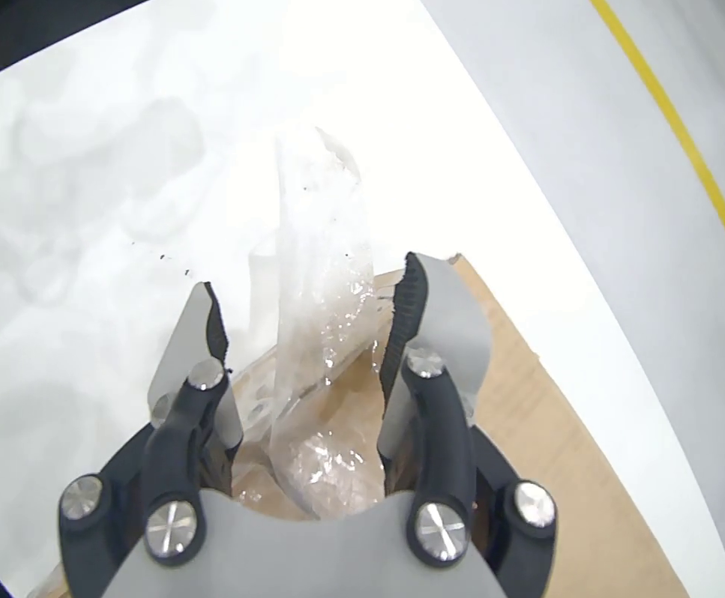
Q: What's the 3D distance point (147, 563) to point (676, 515)?
Options: 606 millimetres | 277 millimetres
A: 606 millimetres
Q: is point (160, 533) nearer to camera compared to point (435, 83)
Options: No | Yes
A: Yes
Q: Farther one, point (528, 318) or point (147, 563)?
Options: point (528, 318) | point (147, 563)
A: point (528, 318)
Q: Range to point (676, 515)?
Options: 439 millimetres | 258 millimetres
A: 439 millimetres
Q: What is the depth value of point (418, 181)?
Options: 692 millimetres | 1405 millimetres | 341 millimetres | 168 millimetres
A: 341 millimetres
Q: Need depth of point (651, 566) from the camera.
Options: 195 millimetres | 69 millimetres | 41 millimetres | 116 millimetres
A: 195 millimetres
Q: Roughly how far is point (528, 318) from point (418, 181) in the actual scene?
Options: 178 millimetres | 84 millimetres
A: 178 millimetres
